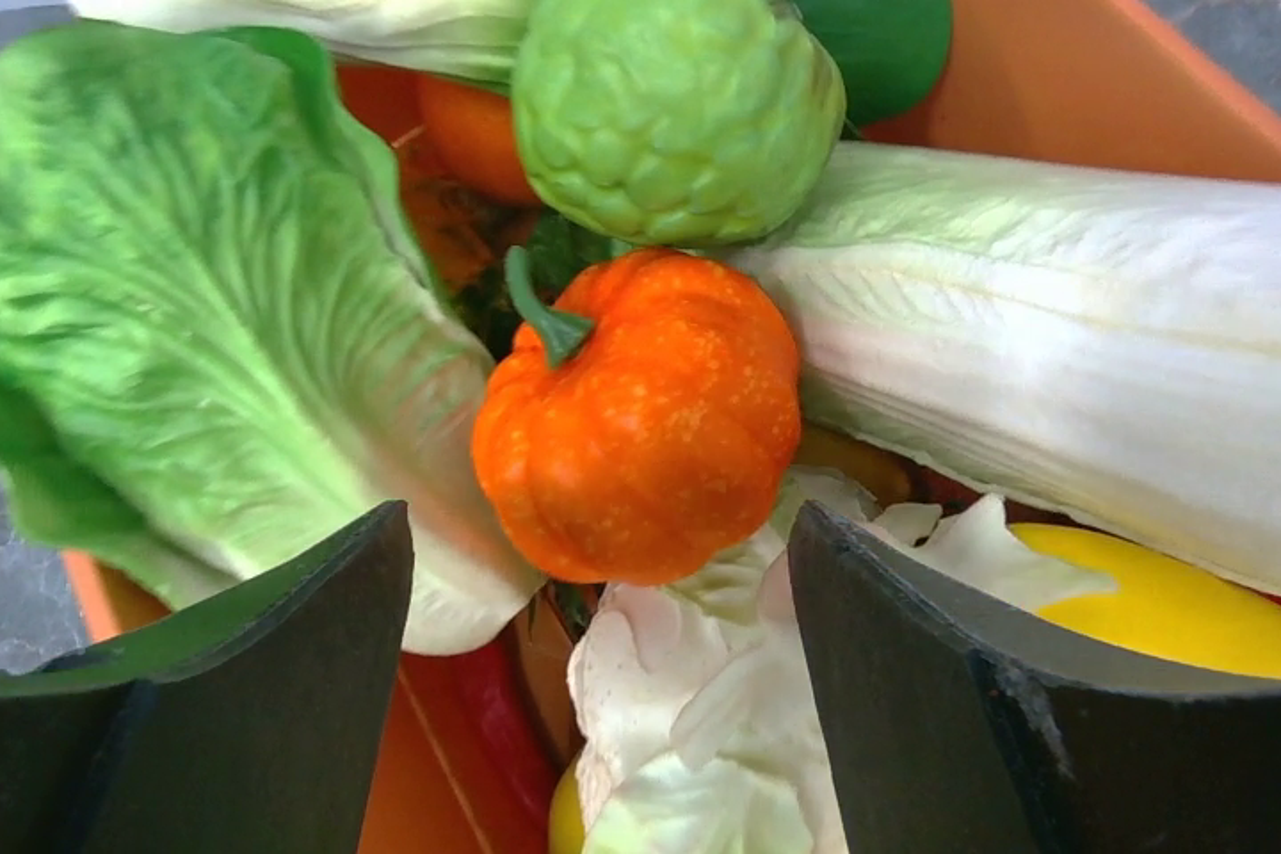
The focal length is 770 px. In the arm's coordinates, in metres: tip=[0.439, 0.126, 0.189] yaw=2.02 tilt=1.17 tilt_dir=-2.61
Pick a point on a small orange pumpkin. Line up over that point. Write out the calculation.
Small orange pumpkin: at (643, 436)
Spot straight below the gripper: (608, 522)
Gap right in the picture ≈ 0.009 m
Gap up in the picture ≈ 0.016 m
Picture right, in the arm's axes = (cos(yaw), sin(yaw)) = (cos(2.02), sin(2.02)) = (-0.434, 0.901)
Picture up, in the arm's axes = (-sin(yaw), cos(yaw)) = (-0.901, -0.434)
Move = gap right × picture right + gap up × picture up = 0.009 × (-0.434, 0.901) + 0.016 × (-0.901, -0.434) = (-0.018, 0.001) m
Goal = tip + move = (0.439, 0.126) + (-0.018, 0.001) = (0.421, 0.127) m
Length of the move = √((-0.018)² + 0.001²) = 0.018 m
Lined up to begin with (within 0.02 m)? 0.018 < 0.02, so yes
